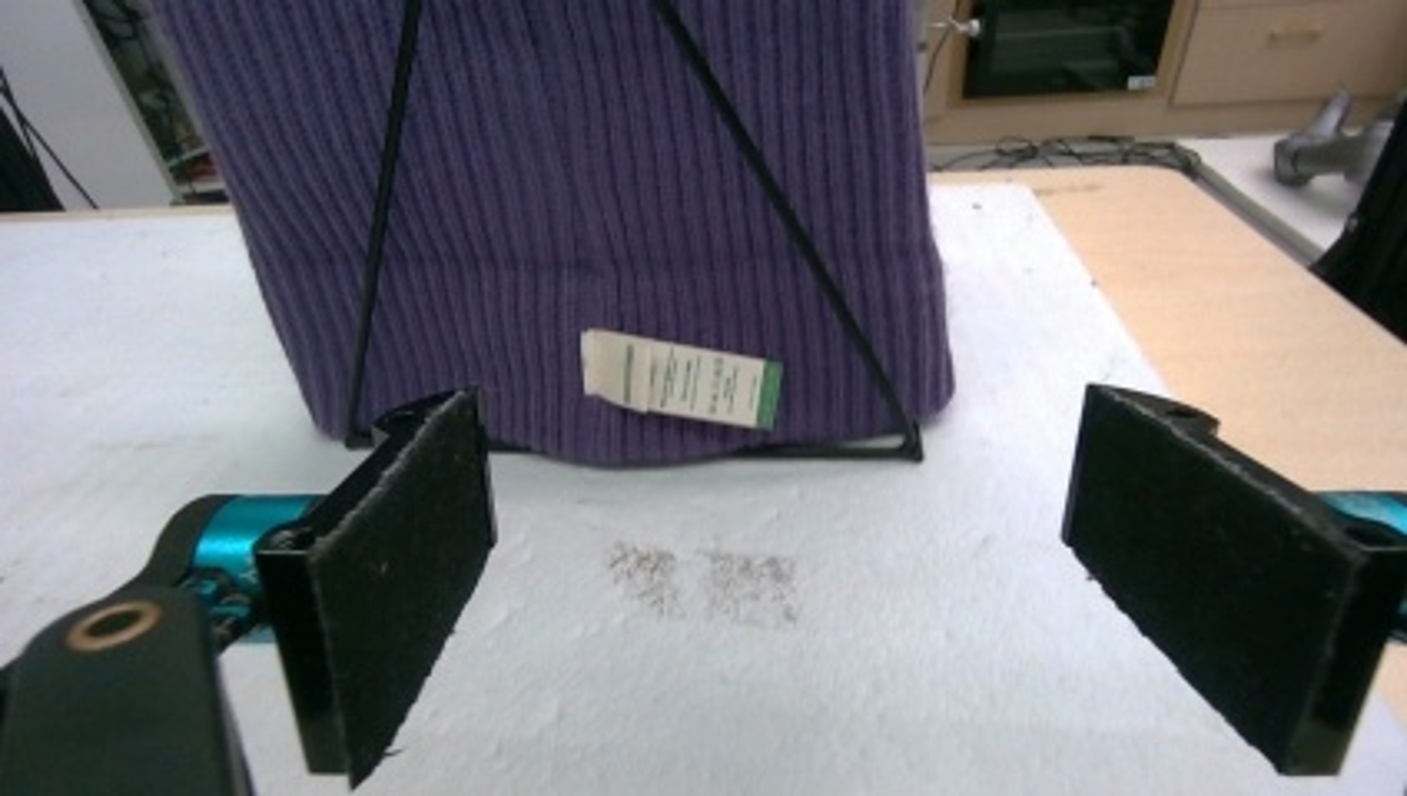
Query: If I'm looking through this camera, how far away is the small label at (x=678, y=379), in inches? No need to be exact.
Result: 8
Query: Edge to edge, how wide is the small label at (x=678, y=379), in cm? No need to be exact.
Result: 2
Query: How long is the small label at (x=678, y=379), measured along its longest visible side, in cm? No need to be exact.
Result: 6
